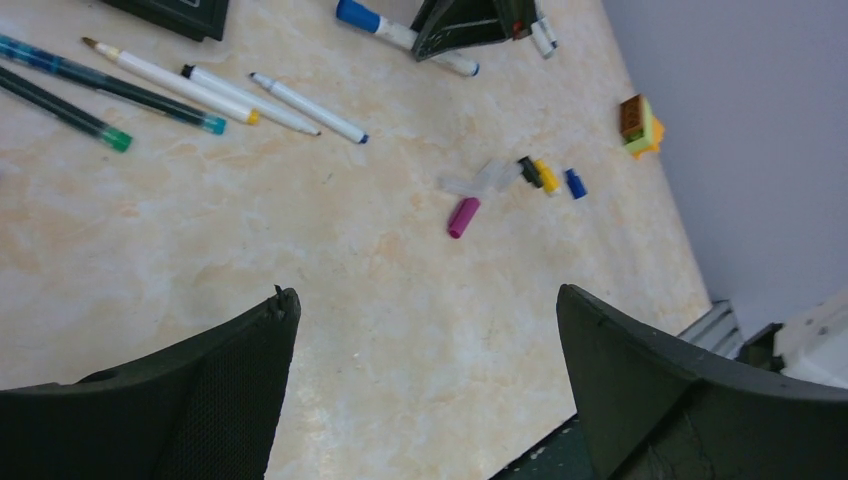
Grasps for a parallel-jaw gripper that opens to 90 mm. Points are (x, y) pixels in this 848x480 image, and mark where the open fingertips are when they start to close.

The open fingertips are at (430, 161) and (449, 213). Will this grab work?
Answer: No

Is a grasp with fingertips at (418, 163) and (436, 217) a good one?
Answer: No

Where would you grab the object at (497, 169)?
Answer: [[486, 148], [509, 205]]

